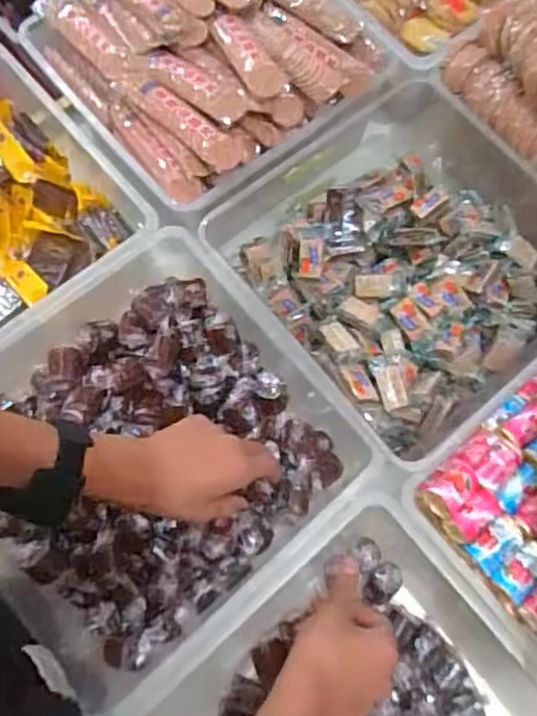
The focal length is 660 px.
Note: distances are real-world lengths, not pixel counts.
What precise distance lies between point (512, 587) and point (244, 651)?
0.25 metres

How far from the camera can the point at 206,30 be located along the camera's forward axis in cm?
62.3

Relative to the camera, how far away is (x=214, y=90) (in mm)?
600

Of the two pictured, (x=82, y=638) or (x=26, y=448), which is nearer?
(x=26, y=448)

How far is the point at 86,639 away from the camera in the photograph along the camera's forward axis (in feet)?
1.91

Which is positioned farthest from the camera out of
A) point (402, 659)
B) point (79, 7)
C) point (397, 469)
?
point (79, 7)

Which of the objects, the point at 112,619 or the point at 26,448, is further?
the point at 112,619

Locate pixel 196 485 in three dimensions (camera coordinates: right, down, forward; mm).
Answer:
(-54, 97, 533)

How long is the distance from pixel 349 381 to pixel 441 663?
25.7 centimetres

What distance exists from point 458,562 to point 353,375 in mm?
181

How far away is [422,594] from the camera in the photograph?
0.61m

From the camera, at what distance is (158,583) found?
0.60 metres

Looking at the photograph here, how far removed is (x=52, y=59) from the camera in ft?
2.17

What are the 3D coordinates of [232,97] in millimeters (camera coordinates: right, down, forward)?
(-33, -246, 602)

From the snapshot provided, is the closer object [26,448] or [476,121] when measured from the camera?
[26,448]

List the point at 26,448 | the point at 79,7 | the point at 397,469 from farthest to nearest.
the point at 79,7 > the point at 397,469 > the point at 26,448

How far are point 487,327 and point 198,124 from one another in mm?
341

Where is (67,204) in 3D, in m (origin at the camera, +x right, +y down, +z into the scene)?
(-0.210, -0.164, 0.702)

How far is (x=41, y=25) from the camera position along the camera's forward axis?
0.68 m

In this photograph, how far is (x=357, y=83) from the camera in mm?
625

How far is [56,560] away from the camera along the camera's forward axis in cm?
58.1

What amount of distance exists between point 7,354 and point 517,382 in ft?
1.49

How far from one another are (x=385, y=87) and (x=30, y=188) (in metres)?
0.39
